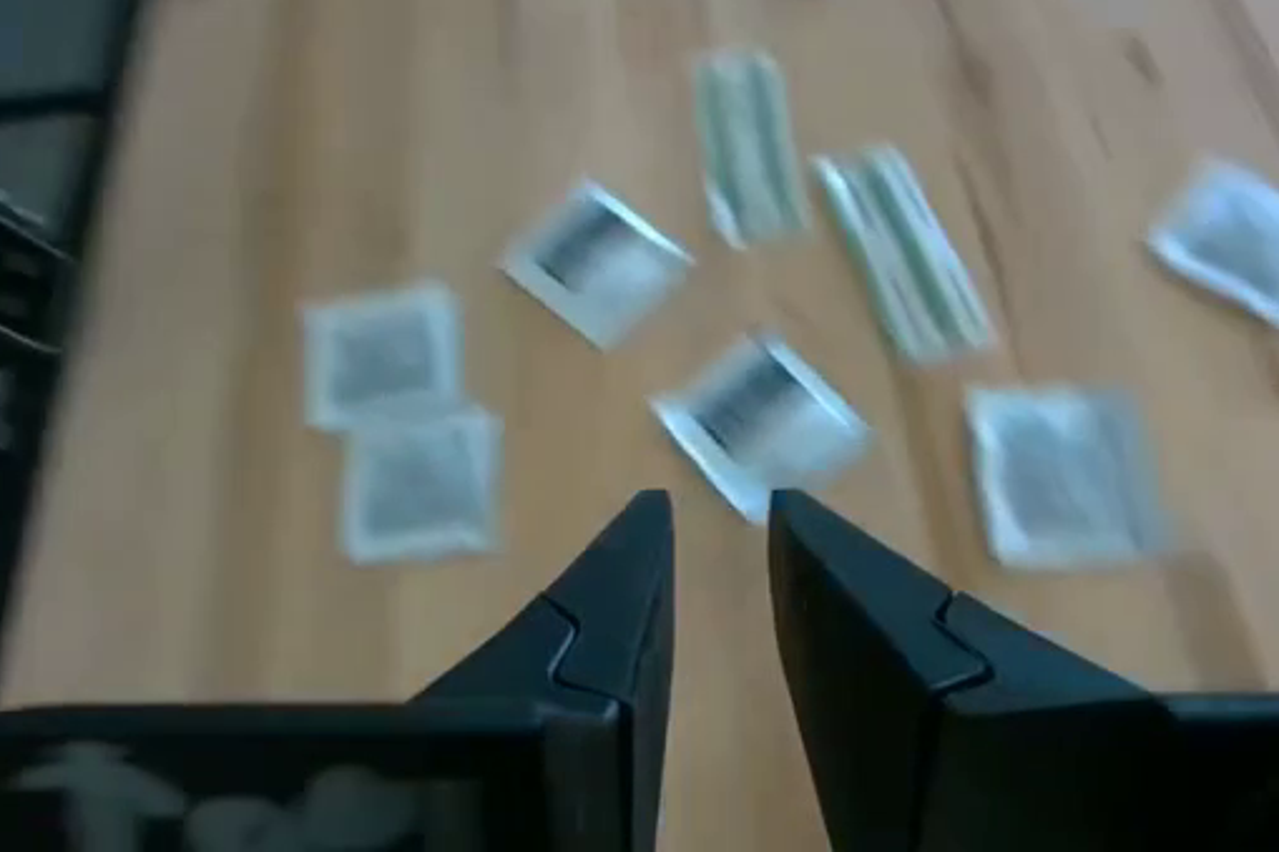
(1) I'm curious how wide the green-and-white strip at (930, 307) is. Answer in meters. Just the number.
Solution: 0.035
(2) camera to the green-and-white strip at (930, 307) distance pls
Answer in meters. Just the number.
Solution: 0.295
